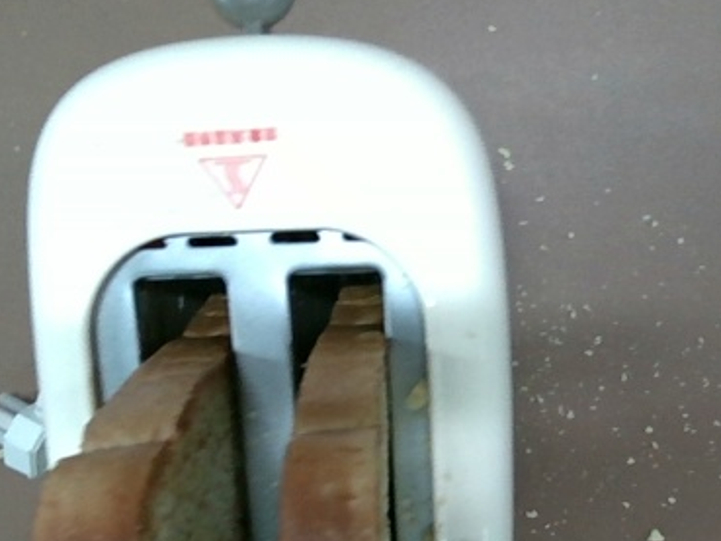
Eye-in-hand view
Where in the image do you see the toaster, and how far from the camera (in centimeters)?
(466, 352), 19 centimeters
Give me the depth of the spot at (153, 81). A rough figure will do.
20 centimeters
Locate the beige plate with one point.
not in frame
